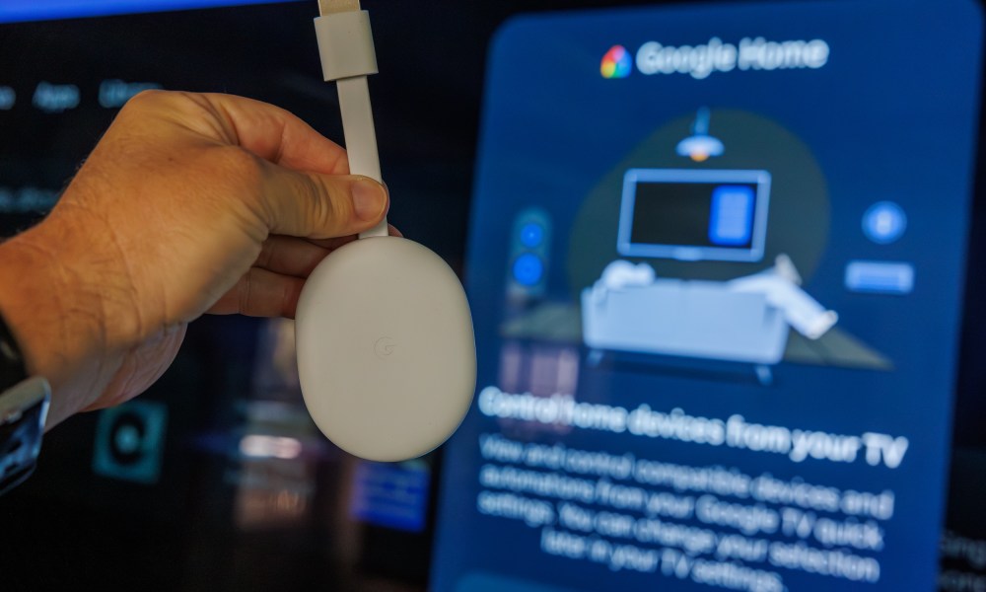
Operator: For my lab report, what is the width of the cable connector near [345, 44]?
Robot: Around 0.7 inches
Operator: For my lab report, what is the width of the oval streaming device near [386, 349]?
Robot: Around 2.3 inches
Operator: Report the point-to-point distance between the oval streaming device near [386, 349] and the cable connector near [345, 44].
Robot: Around 4.1 inches
